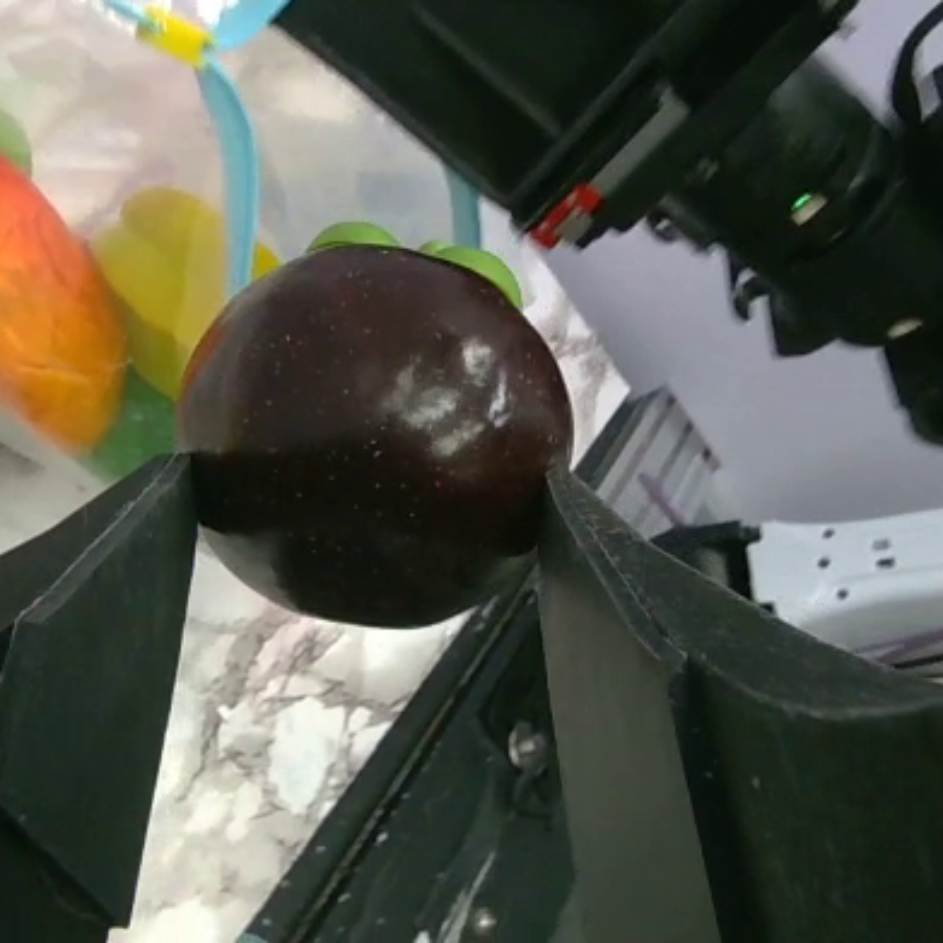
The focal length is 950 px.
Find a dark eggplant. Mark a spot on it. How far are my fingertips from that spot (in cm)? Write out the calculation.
Where the fingertips would meet: at (359, 495), depth ≈ 14.9 cm
Dark eggplant: at (375, 435), depth ≈ 12.9 cm
Ahead = object depth - fingertip depth = 12.9 - 14.9 = -2.0 cm
Right of the fingertips ≈ 0.3 cm
Down from the fingertips ≈ -1.1 cm
Distance = √(ahead² + right² + down²) = √((-2.0)² + 0.3² + (-1.1)²) = 2.3 cm
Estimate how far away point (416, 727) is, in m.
0.512
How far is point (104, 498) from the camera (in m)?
0.124
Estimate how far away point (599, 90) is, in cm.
22.9
